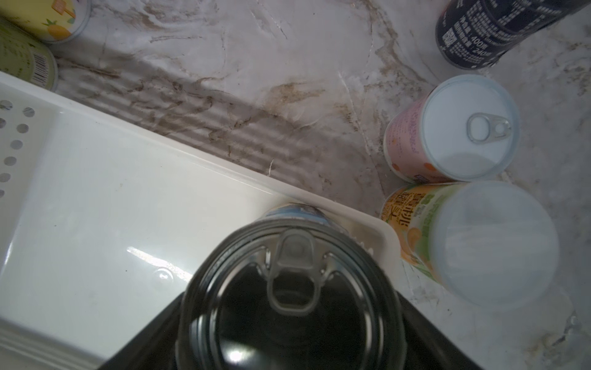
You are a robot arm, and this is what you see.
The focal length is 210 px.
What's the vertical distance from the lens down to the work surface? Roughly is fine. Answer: 0.21 m
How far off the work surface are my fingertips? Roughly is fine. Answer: 0.12 m
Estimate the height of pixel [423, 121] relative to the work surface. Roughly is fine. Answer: 0.06 m
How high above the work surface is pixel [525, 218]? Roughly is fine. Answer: 0.09 m
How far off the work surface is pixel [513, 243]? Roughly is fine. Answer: 0.09 m
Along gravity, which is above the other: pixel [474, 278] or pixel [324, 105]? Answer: pixel [474, 278]
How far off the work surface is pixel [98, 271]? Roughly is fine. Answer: 0.00 m
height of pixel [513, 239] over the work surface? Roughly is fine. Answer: 0.09 m
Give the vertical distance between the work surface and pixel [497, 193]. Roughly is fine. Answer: 0.08 m
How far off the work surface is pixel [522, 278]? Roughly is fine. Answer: 0.09 m
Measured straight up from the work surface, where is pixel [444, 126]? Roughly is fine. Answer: 0.06 m
